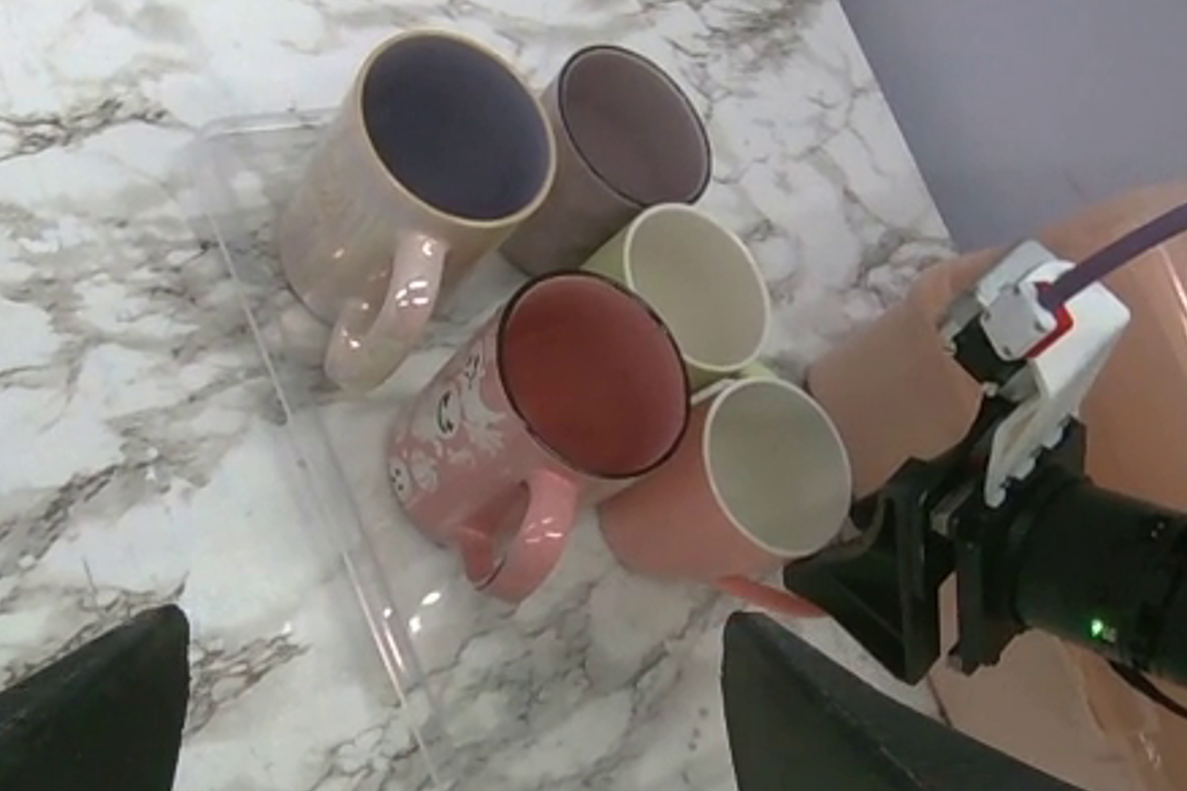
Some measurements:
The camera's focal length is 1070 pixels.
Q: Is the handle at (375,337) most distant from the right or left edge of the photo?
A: right
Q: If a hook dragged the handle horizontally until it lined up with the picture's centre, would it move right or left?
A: right
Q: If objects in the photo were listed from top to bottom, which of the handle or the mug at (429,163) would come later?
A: the handle
